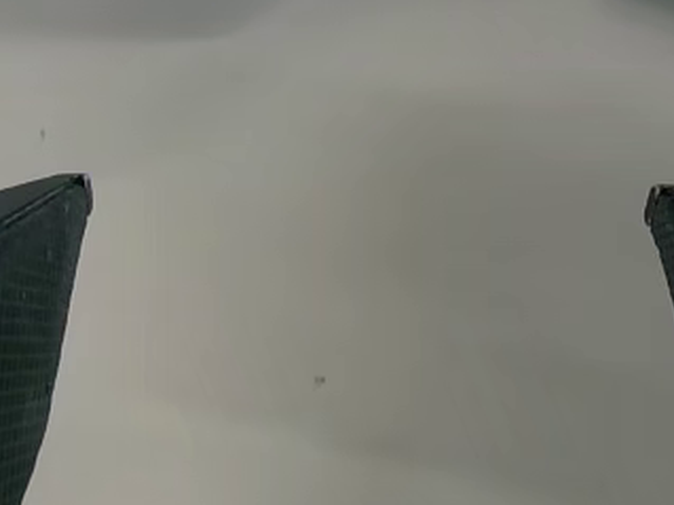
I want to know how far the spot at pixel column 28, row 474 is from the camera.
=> In camera coordinates, the spot at pixel column 28, row 474 has a depth of 8.2 centimeters.
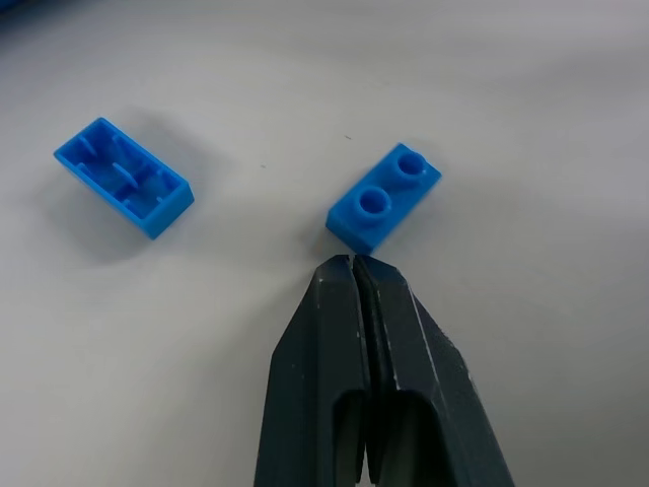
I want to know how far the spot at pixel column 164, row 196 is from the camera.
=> In camera coordinates, the spot at pixel column 164, row 196 has a depth of 10.8 centimeters.
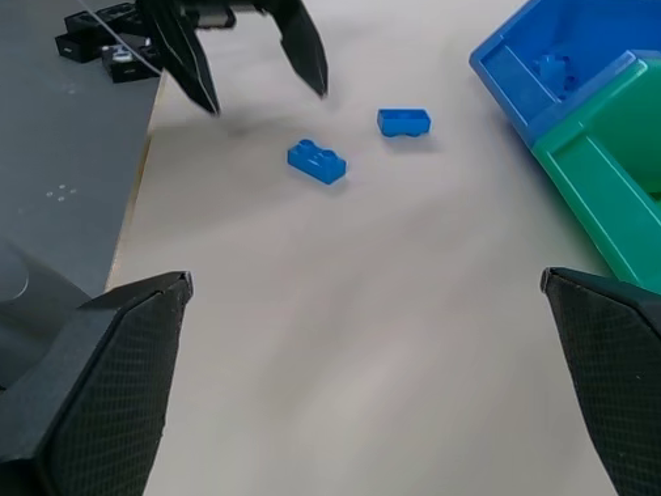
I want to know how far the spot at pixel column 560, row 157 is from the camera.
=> In camera coordinates, the spot at pixel column 560, row 157 has a depth of 25.0 centimeters.
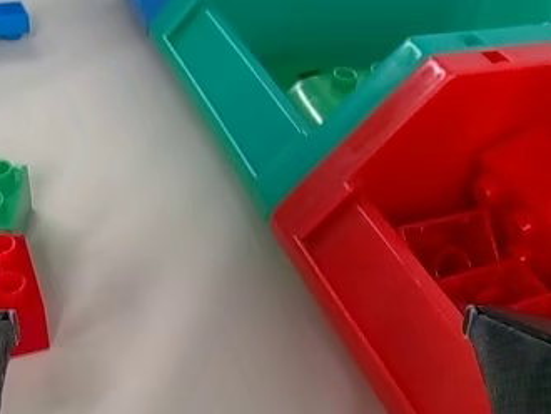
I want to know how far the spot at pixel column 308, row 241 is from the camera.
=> In camera coordinates, the spot at pixel column 308, row 241 has a depth of 18.9 centimeters.
